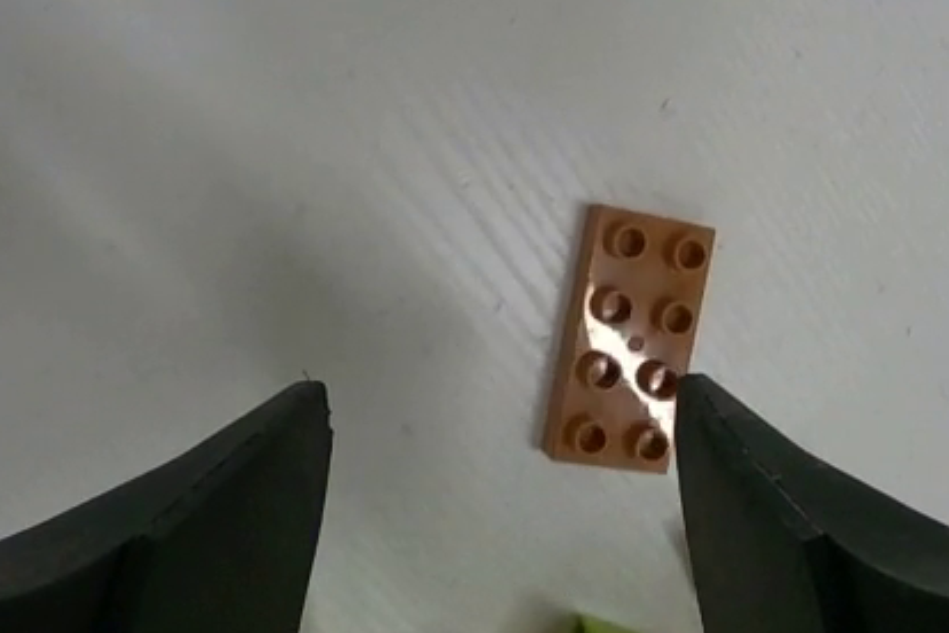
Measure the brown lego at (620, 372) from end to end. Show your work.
True size: about 6.1 cm
Opposite edges: (602, 464), (652, 216)
Apparent size = sqrt((652 - 602)^2 + (464 - 216)^2) = 253 px
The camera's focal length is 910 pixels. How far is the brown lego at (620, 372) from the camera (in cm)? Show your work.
Distance from the camera = focal length * true size / apparent size = 910 * 6.1 / 253 = 21.9 cm
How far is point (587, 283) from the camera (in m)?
0.218
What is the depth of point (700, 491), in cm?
12.4
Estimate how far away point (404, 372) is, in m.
0.216
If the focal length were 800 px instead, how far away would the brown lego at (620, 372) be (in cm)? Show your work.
Distance from the camera = focal length * true size / apparent size = 800 * 6.1 / 253 = 19.3 cm
